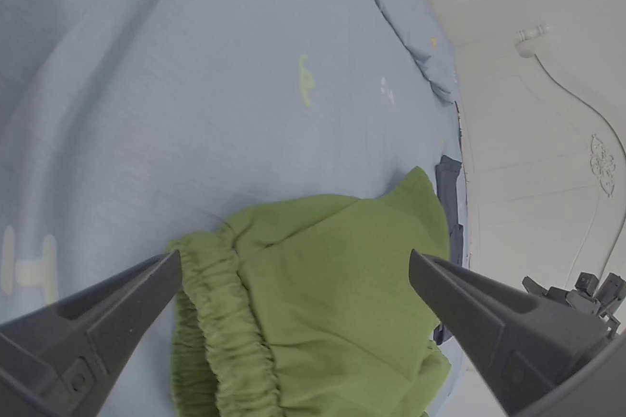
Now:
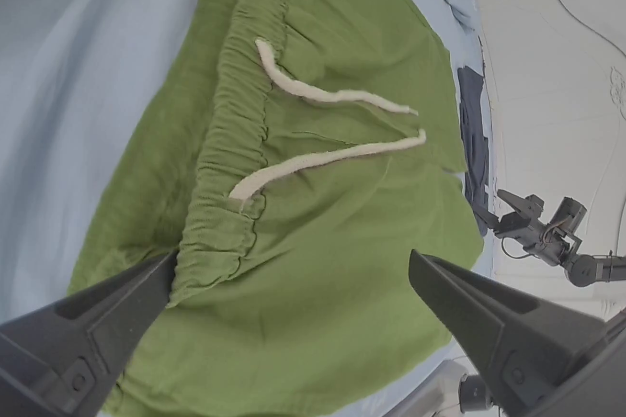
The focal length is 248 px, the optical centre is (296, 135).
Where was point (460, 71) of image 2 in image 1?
[438, 167]
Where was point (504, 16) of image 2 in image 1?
[482, 79]
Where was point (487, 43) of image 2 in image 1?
[464, 107]
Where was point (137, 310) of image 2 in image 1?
on the gripper
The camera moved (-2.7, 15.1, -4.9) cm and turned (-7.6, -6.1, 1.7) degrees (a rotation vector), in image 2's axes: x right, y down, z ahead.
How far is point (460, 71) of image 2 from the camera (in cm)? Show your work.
In image 1: (438, 167)
Lens distortion: too large to triangulate
Depth ≈ 52.2 cm
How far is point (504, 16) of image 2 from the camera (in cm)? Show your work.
In image 1: (482, 79)
Lens distortion: too large to triangulate
Depth ≈ 89.7 cm
